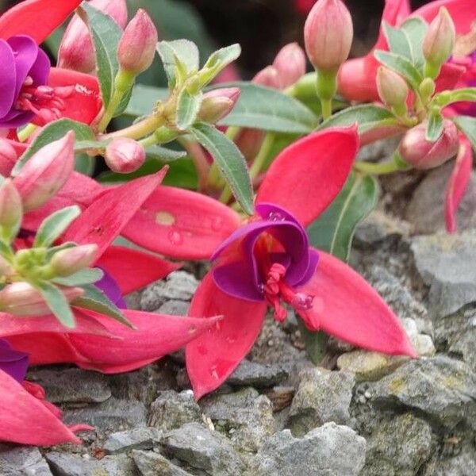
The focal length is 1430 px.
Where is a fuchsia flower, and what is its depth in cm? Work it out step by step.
Pixel: (289, 267)
Edges: (201, 396), (353, 127)
Span in pixels = √((353 - 201)² + (396 - 127)²) = 309 px
Real span ≈ 6.1 cm
Depth = focal length · real span / span in pixels = 1430 · 6.1 / 309 = 28.2 cm
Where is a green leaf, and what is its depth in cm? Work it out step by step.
Pixel: (269, 110)
Edges: (220, 86), (317, 122)
Span in pixels = √((317 - 220)² + (122 - 86)²) = 103 px
Real span ≈ 2.4 cm
Depth = focal length · real span / span in pixels = 1430 · 2.4 / 103 = 33.3 cm
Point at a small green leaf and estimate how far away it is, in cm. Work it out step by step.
Pixel: (104, 48)
Edges: (99, 10), (106, 108)
Span in pixels = √((106 - 99)² + (108 - 10)²) = 98 px
Real span ≈ 1.9 cm
Depth = focal length · real span / span in pixels = 1430 · 1.9 / 98 = 27.7 cm
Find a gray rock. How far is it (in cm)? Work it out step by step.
Pixel: (312, 453)
Edges: (255, 458), (365, 448)
Span in pixels = √((365 - 255)² + (458 - 448)²) = 110 px
Real span ≈ 2.0 cm
Depth = focal length · real span / span in pixels = 1430 · 2.0 / 110 = 26.0 cm
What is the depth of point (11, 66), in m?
0.262
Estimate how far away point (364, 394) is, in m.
0.280
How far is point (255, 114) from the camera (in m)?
0.321
